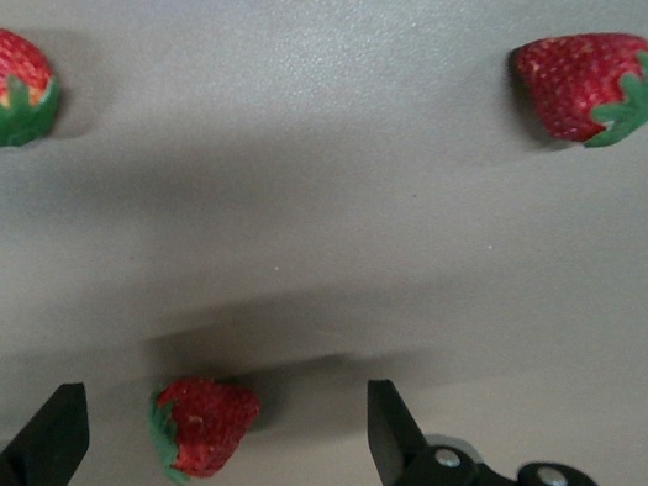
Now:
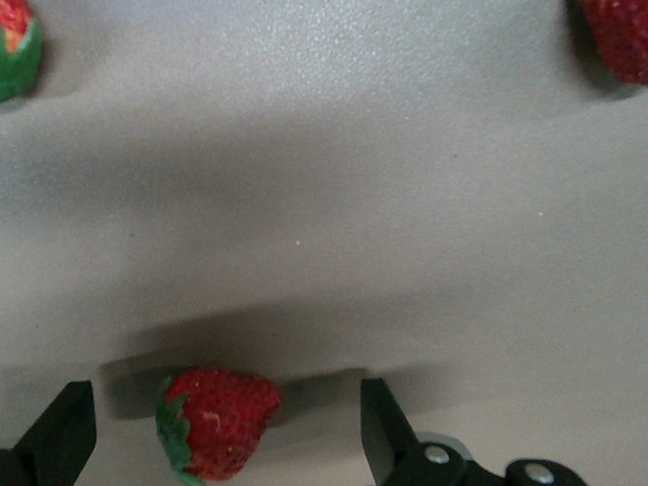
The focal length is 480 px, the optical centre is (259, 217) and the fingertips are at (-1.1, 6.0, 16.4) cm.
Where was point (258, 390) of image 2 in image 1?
[239, 397]
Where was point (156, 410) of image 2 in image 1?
[148, 411]
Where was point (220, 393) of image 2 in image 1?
[204, 399]
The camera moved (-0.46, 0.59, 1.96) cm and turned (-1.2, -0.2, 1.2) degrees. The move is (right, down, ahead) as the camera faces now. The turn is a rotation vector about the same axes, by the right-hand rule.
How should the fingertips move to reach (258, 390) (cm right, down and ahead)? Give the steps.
Match in image 1: (239, 397)
Lens distortion: small
With the camera's turn undone = (239, 397) rotated by (1.2, 0.2, -1.2) degrees = (244, 386)
Shift in x = 244 - 258 = -14 px
Pixels from centre = 244 - 259 = -15 px
Depth = (focal length * move right - pixels from centre * move ahead) / shift = (480 * (-0.46) - (-15) * 1.96) / (-14) = (-220.8 - (-29.4)) / (-14) = -191.4 / (-14) = 13.7 cm
Right of the camera = (x - centre x) * depth / focal length = (258 - 259) * 13.7 / 480 = 0.0 cm
Down from the camera = (y - centre y) * depth / focal length = (390 - 217) * 13.7 / 480 = 4.9 cm
Offset = (right, down, depth) - fingertips = (0.0, 4.9, 13.7) - (-1.1, 6.0, 16.4) = (1.1, -1.1, -2.7) cm
Between the fingers? maybe
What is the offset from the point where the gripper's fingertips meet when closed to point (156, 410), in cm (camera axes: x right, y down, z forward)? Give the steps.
Match in image 1: (148, 411)
Lens distortion: small
With the camera's turn undone = (148, 411) rotated by (1.2, 0.2, -1.2) degrees = (155, 401)
Shift in y = 401 - 410 = -9 px, too small to triangulate
Depth by eye ~ 14.4 cm
Right of the camera = (x - centre x) * depth / focal length = (156 - 259) * 14.4 / 480 = -3.1 cm
Down from the camera = (y - centre y) * depth / focal length = (410 - 217) * 14.4 / 480 = 5.8 cm
Offset = (right, down, depth) - fingertips = (-3.1, 5.8, 14.4) - (-1.1, 6.0, 16.4) = (-2.0, -0.2, -2.0) cm
Between the fingers? maybe
